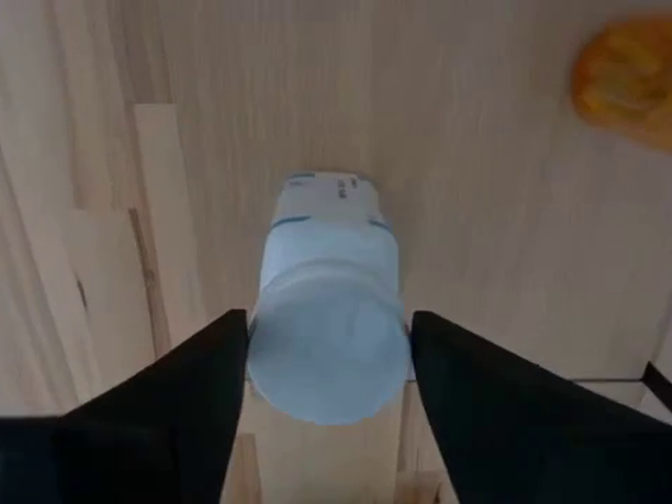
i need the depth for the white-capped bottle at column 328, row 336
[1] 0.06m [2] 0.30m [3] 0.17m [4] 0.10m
4
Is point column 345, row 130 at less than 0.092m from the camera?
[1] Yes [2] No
2
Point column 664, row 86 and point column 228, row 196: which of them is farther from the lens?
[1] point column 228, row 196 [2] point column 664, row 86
1
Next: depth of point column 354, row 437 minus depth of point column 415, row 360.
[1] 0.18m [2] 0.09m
1
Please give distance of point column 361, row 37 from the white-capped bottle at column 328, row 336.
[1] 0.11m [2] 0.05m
1
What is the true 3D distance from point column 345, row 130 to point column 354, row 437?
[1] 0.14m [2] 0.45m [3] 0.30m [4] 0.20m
4
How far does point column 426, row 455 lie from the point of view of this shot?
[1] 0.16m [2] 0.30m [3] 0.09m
2
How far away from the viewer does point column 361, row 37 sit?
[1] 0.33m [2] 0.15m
2
